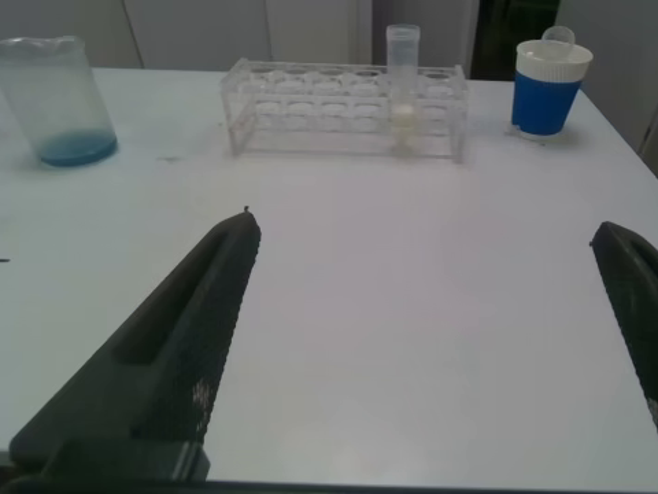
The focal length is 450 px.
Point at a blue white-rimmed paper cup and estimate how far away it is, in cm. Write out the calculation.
Position in the image: (549, 80)
Edges: (515, 87), (575, 92)
Size in the image = √((575 - 515)² + (92 - 87)²) = 60 px
True size ≈ 6.2 cm
Distance from the camera = focal length · true size / size in the image = 450 · 6.2 / 60 = 46.5 cm
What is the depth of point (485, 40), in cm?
271.1
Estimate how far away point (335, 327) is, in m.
0.290
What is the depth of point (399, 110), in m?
0.438
